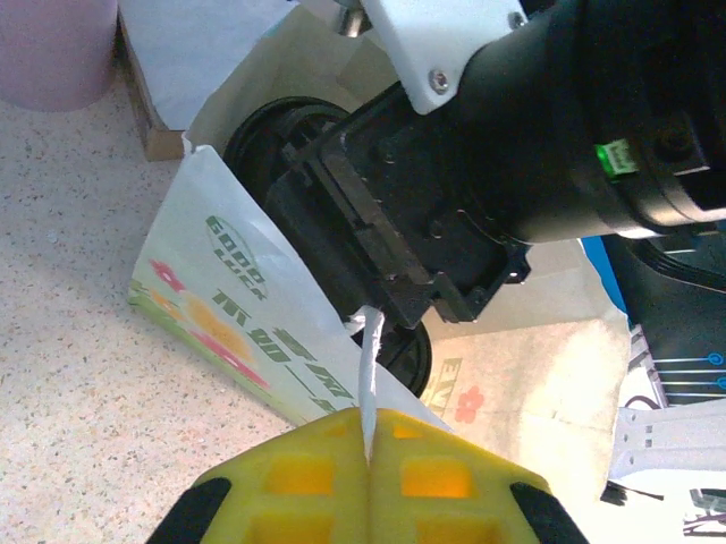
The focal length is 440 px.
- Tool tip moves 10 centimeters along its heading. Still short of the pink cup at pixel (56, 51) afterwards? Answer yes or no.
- yes
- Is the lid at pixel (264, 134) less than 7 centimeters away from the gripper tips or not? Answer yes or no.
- no
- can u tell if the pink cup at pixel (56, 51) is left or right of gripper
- left
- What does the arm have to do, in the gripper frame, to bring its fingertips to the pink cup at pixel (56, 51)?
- left by 20.9 centimeters, then up by 7.1 centimeters, then forward by 25.3 centimeters
